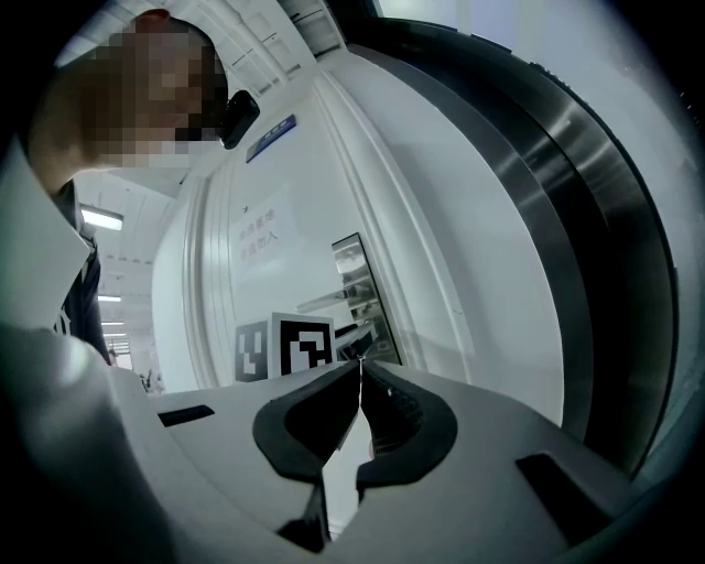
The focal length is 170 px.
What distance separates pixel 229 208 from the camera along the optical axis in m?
0.582

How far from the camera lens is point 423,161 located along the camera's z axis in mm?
292

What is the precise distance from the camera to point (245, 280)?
486mm

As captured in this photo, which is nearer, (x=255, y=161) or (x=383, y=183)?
(x=383, y=183)

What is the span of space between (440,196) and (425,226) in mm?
83

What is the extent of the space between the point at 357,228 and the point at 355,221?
0.018m

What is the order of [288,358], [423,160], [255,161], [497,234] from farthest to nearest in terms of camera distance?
[255,161] > [423,160] > [497,234] > [288,358]

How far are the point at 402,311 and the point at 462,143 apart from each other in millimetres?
384

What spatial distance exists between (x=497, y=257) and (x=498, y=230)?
49 mm

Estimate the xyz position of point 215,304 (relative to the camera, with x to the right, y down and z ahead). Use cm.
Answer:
(-55.4, 10.1, 54.9)

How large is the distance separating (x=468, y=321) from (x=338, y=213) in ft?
1.157

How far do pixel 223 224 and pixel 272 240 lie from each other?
366 mm

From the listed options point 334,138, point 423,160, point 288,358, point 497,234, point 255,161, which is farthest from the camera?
point 255,161

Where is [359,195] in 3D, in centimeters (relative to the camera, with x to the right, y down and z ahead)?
(1.2, -17.9, 33.2)

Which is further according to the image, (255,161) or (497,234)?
(255,161)

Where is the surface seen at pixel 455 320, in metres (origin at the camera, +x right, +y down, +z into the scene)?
(0.154, 0.062, 0.227)

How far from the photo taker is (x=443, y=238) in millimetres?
267

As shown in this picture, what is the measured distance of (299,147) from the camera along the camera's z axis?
0.475 meters

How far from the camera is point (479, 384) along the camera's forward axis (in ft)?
0.645

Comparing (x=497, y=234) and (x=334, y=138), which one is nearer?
(x=497, y=234)

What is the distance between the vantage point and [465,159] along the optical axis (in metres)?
0.262

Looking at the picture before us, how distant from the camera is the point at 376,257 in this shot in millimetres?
310

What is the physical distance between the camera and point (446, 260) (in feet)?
0.856
